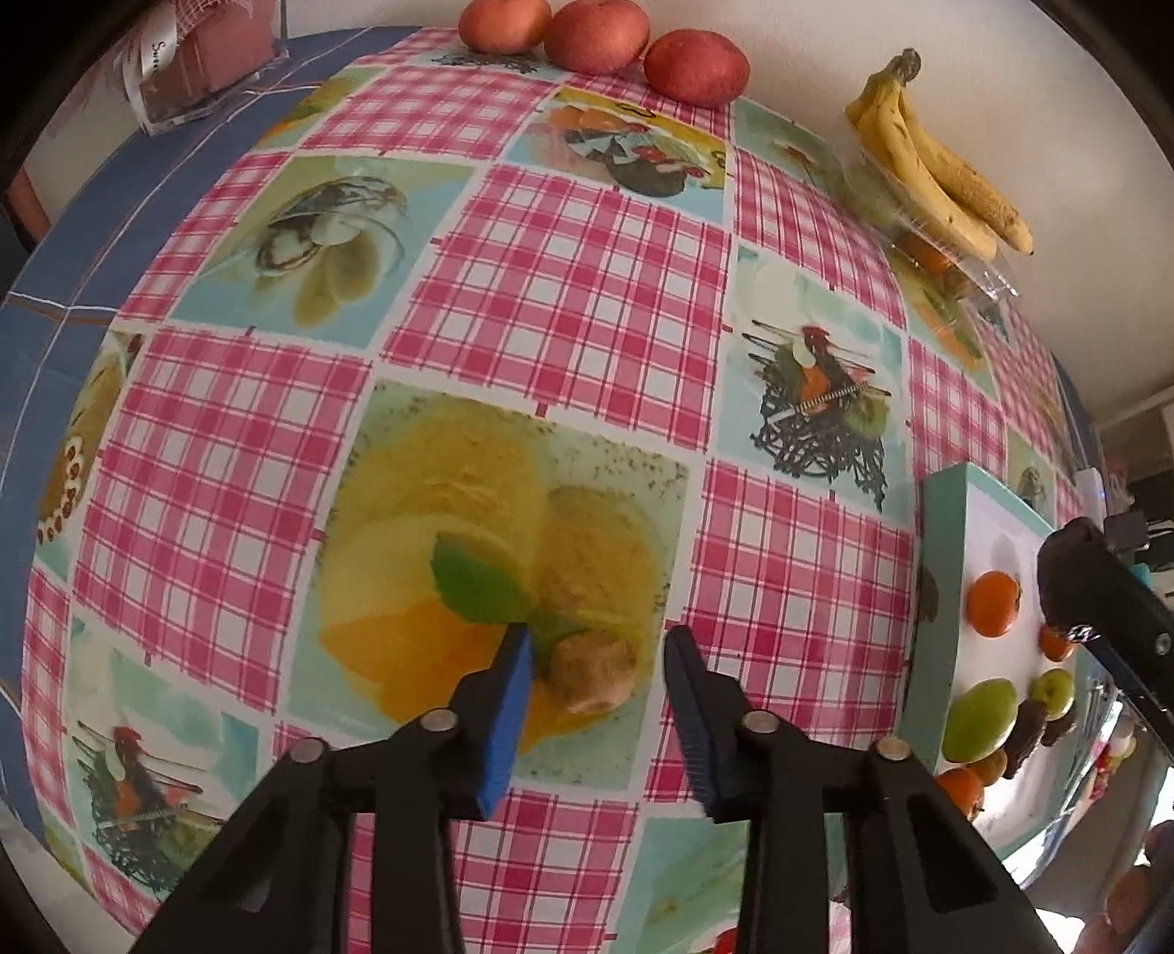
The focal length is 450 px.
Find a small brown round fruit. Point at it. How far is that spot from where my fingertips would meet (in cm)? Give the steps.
Where the fingertips would meet: at (593, 634), depth ≈ 13.1 cm
Small brown round fruit: at (593, 667), depth ≈ 11.5 cm
Ahead = object depth - fingertip depth = 11.5 - 13.1 = -1.6 cm
Right of the fingertips ≈ 0.0 cm
Down from the fingertips ≈ 0.5 cm
Distance = sqrt(ahead^2 + right^2 + down^2) = sqrt((-1.6)^2 + 0.0^2 + 0.5^2) = 1.7 cm
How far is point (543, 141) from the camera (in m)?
0.17
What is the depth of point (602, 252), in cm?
16.7
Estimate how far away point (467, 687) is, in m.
0.09
